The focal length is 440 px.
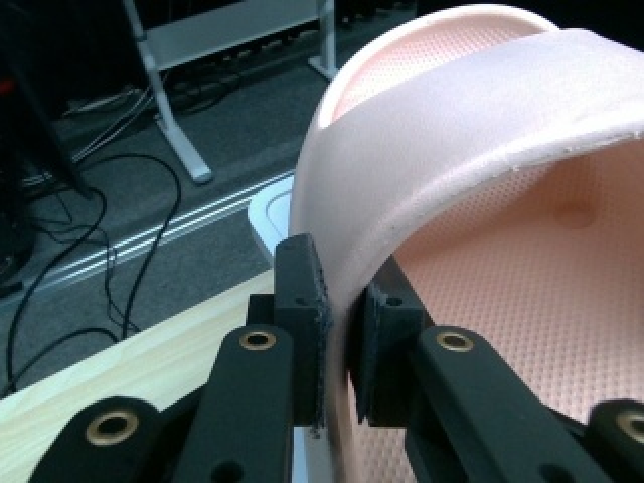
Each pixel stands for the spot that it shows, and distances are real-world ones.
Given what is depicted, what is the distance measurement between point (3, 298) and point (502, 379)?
151.7 centimetres

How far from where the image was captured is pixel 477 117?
0.277 ft

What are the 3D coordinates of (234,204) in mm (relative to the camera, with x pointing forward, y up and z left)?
(1436, 124, 293)

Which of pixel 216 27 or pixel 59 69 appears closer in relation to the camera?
pixel 216 27

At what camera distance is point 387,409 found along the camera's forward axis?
0.265 ft

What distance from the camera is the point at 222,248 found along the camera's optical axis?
1.321 metres

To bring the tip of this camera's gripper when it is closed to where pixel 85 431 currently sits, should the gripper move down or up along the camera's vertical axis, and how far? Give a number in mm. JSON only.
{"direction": "down", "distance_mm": 18}

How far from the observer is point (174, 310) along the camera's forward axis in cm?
119.1

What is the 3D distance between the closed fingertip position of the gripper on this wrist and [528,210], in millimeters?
119

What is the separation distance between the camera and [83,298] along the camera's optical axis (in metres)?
1.217

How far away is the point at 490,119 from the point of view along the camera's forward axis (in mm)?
83

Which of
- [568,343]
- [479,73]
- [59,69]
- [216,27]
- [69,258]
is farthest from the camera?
[59,69]

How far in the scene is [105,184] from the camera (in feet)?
5.002

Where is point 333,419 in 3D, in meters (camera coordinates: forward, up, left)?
(0.088, -0.036, -0.002)

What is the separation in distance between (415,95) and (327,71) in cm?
191.1

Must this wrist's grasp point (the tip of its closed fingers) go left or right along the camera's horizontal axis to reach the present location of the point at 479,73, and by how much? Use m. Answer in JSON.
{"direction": "right", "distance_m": 0.032}

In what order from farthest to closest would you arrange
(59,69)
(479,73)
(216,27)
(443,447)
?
(59,69), (216,27), (479,73), (443,447)

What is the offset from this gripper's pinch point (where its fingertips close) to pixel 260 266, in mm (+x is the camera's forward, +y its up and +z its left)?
(1166, -68, 185)

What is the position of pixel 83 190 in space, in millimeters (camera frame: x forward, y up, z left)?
(1321, 163, 756)

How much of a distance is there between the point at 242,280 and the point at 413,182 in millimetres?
1200

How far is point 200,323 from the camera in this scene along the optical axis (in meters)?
0.404

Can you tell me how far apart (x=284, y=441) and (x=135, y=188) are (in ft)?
5.296

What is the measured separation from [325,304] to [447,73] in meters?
0.059

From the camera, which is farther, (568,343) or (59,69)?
(59,69)

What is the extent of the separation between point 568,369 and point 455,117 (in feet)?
0.420

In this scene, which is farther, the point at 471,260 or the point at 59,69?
the point at 59,69

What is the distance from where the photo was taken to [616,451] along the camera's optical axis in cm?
5.4
